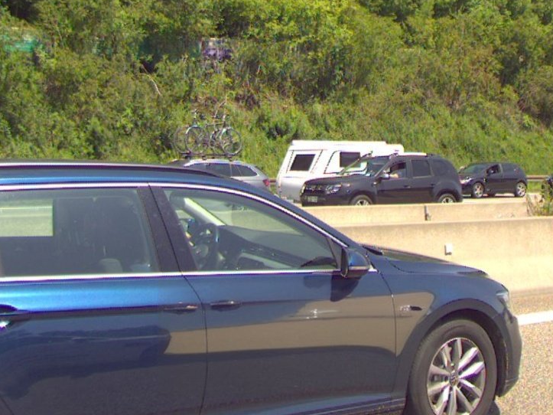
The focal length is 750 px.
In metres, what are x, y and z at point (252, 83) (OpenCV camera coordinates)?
(-1.33, -6.51, 40.57)

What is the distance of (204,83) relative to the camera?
3853 centimetres

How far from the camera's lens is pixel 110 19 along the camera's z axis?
34.1 m

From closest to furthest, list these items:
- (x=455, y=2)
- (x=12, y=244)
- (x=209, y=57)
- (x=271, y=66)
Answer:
(x=12, y=244), (x=209, y=57), (x=271, y=66), (x=455, y=2)

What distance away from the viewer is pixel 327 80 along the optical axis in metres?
45.0

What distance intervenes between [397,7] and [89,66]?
27.9 metres

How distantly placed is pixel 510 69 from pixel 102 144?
3263cm

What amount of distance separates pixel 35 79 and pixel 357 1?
67.9 feet

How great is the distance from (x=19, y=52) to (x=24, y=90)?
1663mm

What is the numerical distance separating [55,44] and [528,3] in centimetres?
4252

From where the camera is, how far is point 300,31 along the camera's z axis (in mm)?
42549

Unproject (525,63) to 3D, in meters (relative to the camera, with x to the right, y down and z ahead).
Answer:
(17.66, -9.85, 53.66)

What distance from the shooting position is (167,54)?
125ft

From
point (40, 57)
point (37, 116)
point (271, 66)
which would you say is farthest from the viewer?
point (271, 66)

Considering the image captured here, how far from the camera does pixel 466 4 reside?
5586 centimetres

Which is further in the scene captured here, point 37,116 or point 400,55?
point 400,55

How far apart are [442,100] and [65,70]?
2663 cm

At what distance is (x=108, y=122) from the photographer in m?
34.4

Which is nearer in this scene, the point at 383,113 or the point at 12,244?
the point at 12,244

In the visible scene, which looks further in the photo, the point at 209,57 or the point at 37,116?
the point at 209,57

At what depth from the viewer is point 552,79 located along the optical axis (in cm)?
5175

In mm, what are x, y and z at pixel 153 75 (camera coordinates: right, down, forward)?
(-5955, -6091, 35648)

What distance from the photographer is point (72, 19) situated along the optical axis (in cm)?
3619
